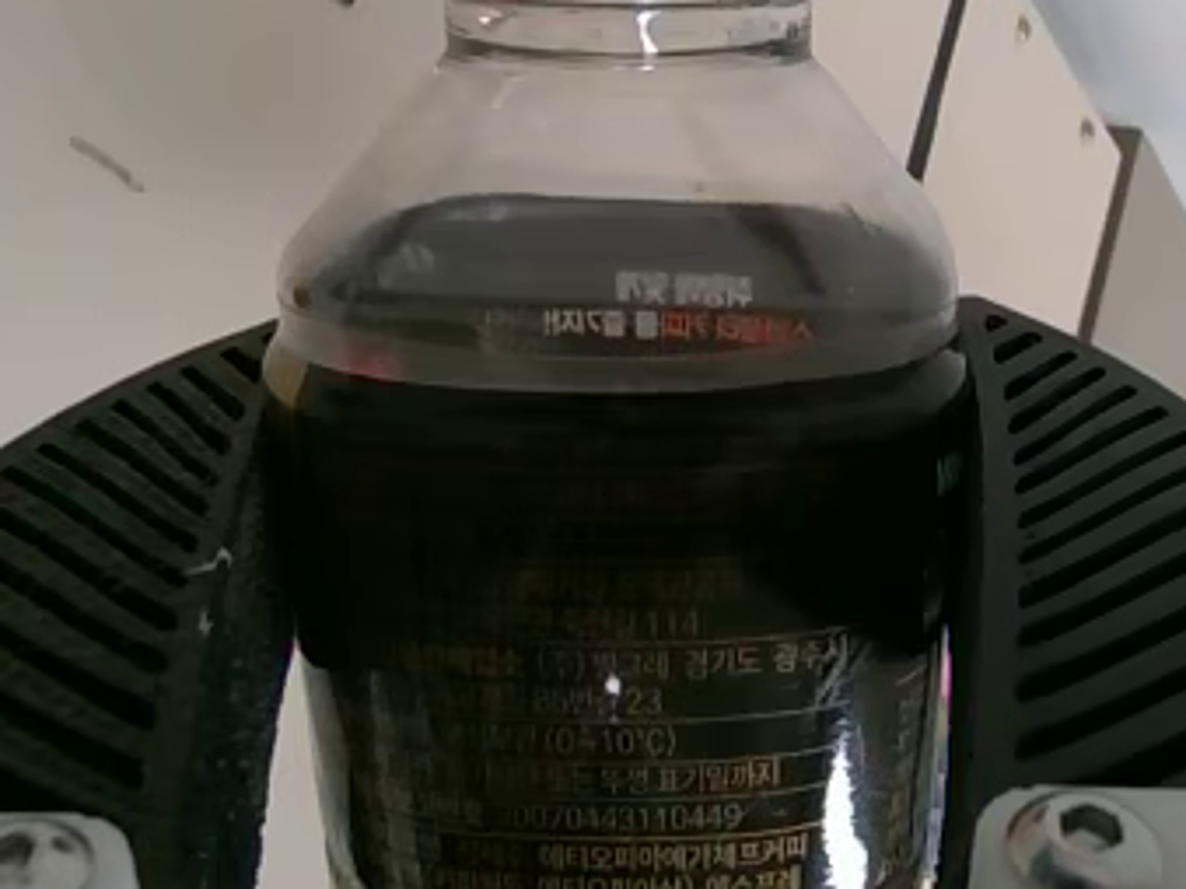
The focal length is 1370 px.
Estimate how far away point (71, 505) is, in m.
0.101
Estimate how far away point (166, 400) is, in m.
0.115
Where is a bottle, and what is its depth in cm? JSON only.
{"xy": [617, 376], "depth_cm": 9.9}
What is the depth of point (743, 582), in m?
0.101
